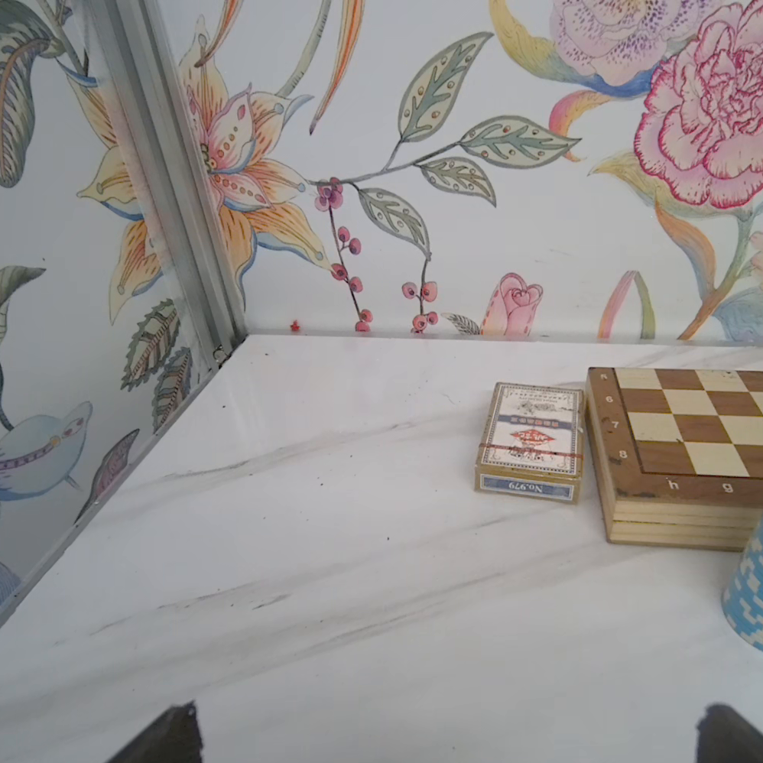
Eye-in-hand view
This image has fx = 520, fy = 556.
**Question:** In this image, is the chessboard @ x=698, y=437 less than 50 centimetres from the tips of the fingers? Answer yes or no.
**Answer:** Yes.

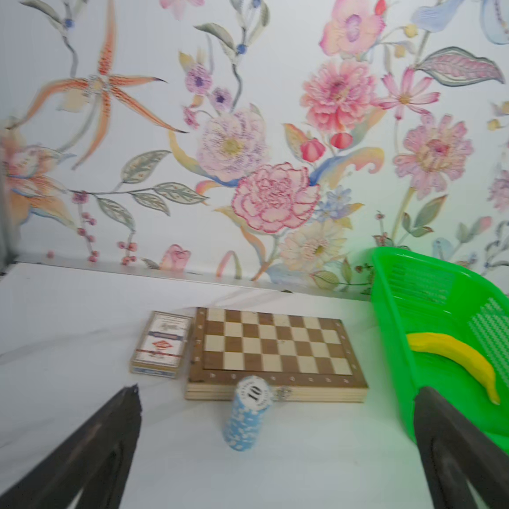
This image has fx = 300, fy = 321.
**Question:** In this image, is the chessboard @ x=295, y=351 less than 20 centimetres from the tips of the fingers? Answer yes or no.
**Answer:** No.

